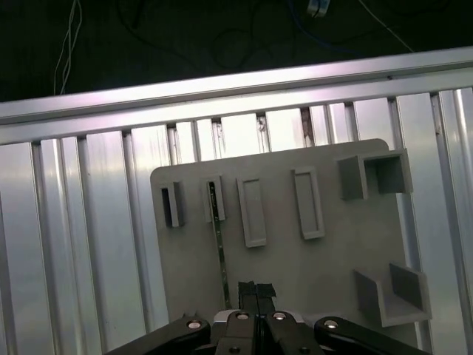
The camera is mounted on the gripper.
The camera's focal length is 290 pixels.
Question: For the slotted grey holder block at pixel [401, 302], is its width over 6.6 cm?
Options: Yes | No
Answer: No

